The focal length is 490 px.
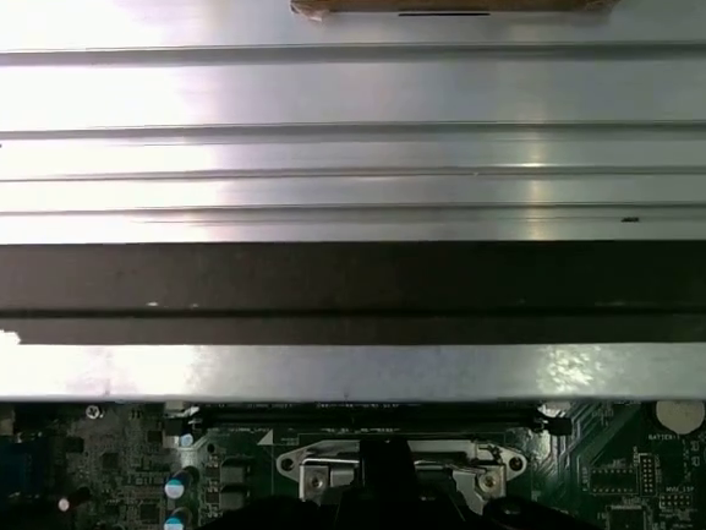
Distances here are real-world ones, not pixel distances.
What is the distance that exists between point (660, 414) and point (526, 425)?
55 mm

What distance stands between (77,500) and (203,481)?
0.050 metres

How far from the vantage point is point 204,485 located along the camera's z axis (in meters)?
0.199

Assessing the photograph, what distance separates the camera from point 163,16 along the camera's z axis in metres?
0.239

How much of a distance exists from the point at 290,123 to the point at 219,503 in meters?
0.174

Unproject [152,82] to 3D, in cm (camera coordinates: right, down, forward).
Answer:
(-9.9, -9.0, 24.0)

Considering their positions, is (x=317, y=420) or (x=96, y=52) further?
(x=96, y=52)

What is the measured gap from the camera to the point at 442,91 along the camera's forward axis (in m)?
0.238

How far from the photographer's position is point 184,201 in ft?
0.794

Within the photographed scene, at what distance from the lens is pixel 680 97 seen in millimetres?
238

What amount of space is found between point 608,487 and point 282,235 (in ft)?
0.600

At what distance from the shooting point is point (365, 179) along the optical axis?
24.2cm

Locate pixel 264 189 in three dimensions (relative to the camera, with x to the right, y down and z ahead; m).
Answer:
(-0.044, -0.038, 0.242)

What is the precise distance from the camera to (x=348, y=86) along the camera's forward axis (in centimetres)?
23.9

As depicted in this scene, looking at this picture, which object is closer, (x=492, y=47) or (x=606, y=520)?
(x=606, y=520)

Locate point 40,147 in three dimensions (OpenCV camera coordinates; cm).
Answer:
(-15.5, -5.9, 24.2)

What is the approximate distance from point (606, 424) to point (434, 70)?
0.179 metres

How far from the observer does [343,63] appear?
238 millimetres

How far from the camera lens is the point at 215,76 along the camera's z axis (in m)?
0.239

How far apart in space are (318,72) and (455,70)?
67mm

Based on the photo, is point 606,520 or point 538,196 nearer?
point 606,520
